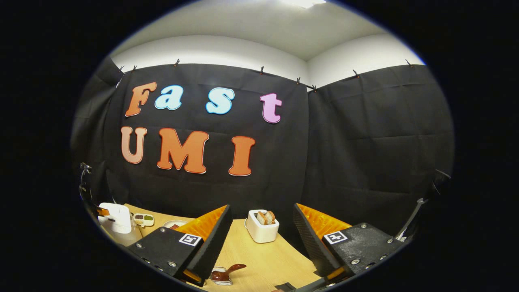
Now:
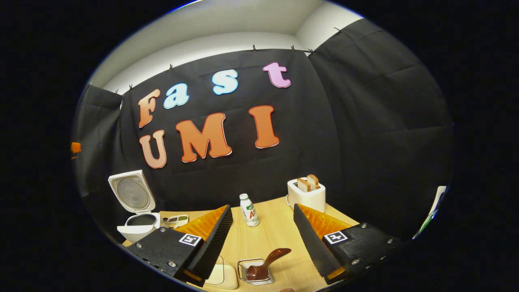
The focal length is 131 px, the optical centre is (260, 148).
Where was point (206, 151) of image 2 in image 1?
[182, 164]
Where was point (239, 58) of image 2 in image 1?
[243, 78]
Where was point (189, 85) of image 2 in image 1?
[185, 91]
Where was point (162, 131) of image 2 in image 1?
[145, 130]
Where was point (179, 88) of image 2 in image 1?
[175, 91]
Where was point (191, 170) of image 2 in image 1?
[163, 176]
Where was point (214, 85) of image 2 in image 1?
[208, 101]
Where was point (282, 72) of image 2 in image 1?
[276, 106]
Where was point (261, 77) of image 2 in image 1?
[255, 106]
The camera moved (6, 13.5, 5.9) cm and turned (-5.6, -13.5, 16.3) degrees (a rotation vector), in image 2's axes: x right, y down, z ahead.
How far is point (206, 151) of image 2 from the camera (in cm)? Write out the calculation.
Match in image 1: (182, 164)
Lens distortion: too large to triangulate
Depth ≈ 78.6 cm
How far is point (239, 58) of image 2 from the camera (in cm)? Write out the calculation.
Match in image 1: (243, 78)
Lens distortion: too large to triangulate
Depth ≈ 78.3 cm
